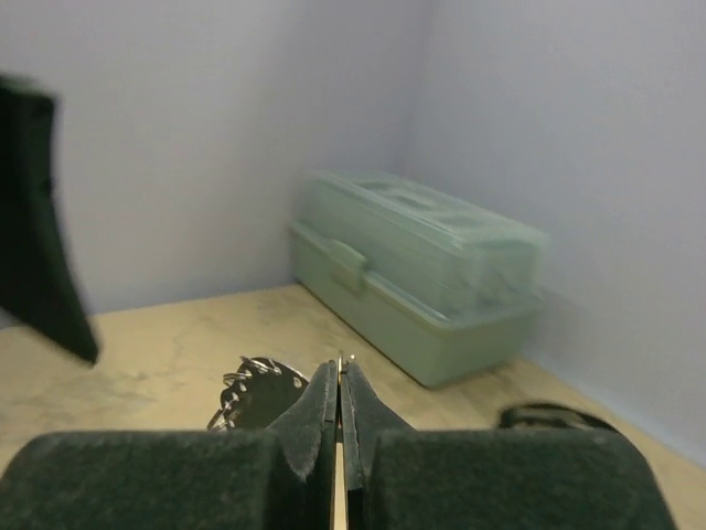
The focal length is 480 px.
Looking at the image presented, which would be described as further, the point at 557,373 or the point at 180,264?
the point at 180,264

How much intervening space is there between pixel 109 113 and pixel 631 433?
0.833m

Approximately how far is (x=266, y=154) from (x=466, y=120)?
361 millimetres

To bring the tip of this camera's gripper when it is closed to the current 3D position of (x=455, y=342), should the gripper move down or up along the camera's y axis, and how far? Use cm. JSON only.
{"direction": "down", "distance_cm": 7.1}

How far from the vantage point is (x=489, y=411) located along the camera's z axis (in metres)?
0.623

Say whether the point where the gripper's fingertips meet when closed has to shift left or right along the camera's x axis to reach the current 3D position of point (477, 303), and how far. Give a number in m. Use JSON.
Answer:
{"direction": "right", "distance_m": 0.162}

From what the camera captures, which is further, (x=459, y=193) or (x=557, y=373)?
(x=459, y=193)

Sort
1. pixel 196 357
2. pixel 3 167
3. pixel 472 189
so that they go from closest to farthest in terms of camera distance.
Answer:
pixel 3 167, pixel 196 357, pixel 472 189

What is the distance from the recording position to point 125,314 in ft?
2.398

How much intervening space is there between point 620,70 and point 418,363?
480 millimetres

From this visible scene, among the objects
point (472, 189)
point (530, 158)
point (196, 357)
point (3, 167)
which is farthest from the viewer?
point (472, 189)

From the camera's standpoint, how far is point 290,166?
2.798 feet

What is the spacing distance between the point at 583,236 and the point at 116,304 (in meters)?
0.726

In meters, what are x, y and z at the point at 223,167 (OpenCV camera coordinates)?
(-0.213, -0.160, 0.784)

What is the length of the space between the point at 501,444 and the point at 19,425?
1.986 feet

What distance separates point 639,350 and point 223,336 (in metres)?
0.589

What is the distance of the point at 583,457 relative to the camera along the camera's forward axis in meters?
0.033

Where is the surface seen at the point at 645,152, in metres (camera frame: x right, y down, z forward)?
(0.384, -0.147, 0.630)

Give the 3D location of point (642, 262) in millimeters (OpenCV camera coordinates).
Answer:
(389, -4, 644)

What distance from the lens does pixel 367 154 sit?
0.939m

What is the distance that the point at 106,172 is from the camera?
2.250 ft

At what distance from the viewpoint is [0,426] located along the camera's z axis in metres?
0.487

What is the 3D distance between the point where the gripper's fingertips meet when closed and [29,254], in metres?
0.149

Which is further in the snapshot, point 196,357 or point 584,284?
point 584,284

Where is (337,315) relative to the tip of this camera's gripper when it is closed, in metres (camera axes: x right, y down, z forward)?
(-0.024, 0.057, 0.666)

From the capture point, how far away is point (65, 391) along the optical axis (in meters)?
0.550

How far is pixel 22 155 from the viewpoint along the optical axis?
0.637 feet
